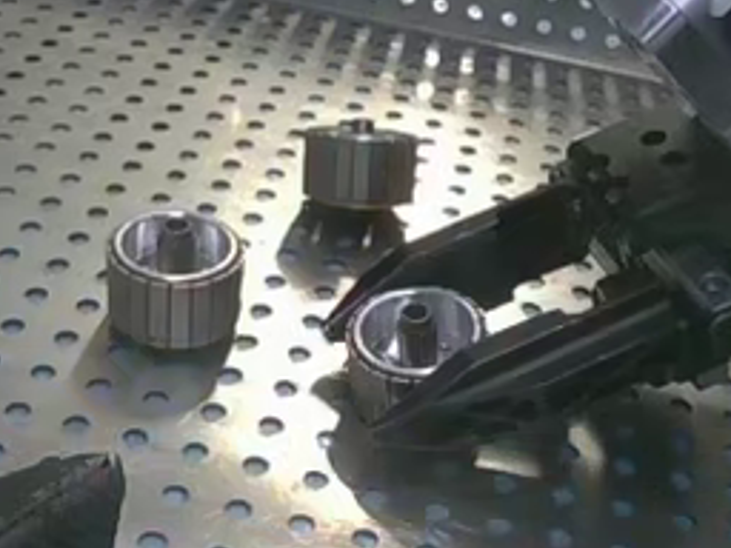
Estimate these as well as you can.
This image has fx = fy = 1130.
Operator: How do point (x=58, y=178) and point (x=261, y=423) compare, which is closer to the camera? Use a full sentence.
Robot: Depth-wise, of point (x=58, y=178) and point (x=261, y=423), the nearer is point (x=261, y=423).
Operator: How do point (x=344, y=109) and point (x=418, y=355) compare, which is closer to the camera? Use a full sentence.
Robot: Depth-wise, of point (x=344, y=109) and point (x=418, y=355), the nearer is point (x=418, y=355).
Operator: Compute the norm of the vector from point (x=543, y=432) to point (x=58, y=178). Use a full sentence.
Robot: The distance separating point (x=543, y=432) and point (x=58, y=178) is roughly 7.0 in.
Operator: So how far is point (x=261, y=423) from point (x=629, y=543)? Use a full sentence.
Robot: A string stretched from point (x=261, y=423) to point (x=629, y=543) would measure 3.7 in.
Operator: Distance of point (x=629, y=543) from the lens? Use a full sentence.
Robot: Point (x=629, y=543) lies at roughly 10.1 in from the camera.
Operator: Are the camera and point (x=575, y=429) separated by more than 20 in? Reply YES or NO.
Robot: NO
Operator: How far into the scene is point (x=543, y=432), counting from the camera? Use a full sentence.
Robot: Measured from the camera, point (x=543, y=432) is 11.3 in away.
